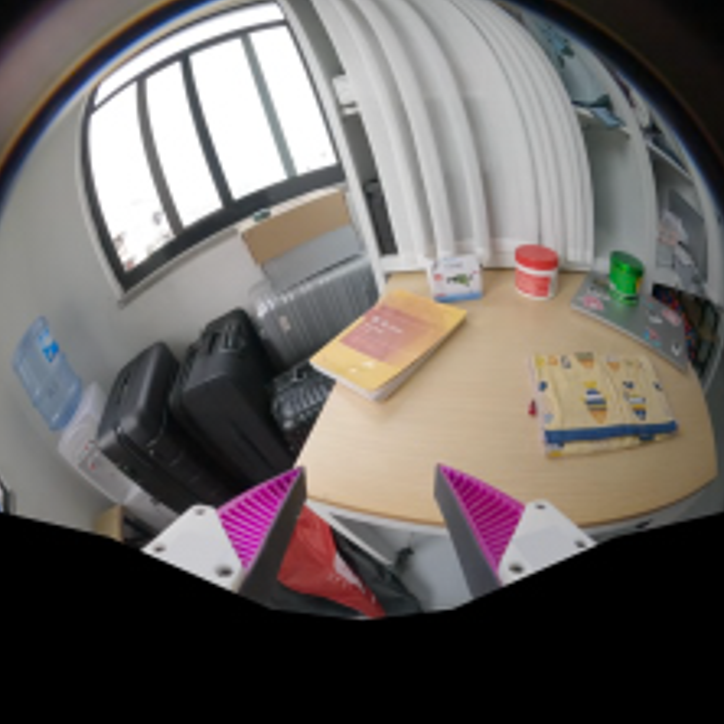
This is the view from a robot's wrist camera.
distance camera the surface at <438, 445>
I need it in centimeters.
~32.5 cm

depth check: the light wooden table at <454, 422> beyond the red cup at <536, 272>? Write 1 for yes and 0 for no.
0

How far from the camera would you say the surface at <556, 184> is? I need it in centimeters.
~38.2 cm

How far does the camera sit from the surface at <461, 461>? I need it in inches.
~11.8 in

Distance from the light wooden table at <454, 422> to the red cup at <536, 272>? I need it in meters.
~0.343 m

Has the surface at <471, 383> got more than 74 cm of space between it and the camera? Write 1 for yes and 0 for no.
0

